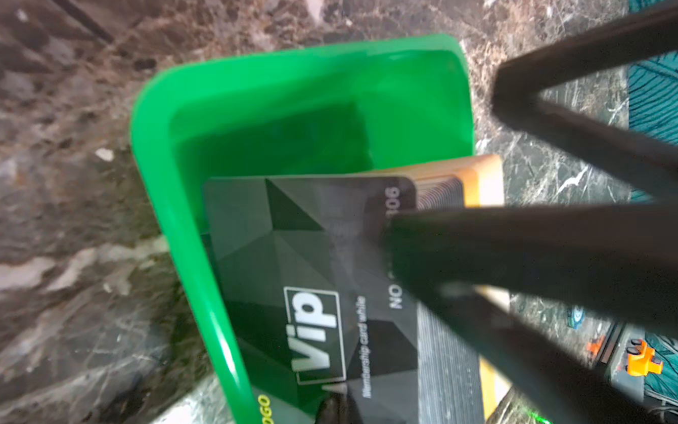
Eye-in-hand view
measured depth of the spot at pixel [178, 358]: 0.10 m
estimated depth of the spot at pixel [299, 353]: 0.08 m
estimated depth of the spot at pixel [649, 17]: 0.08 m
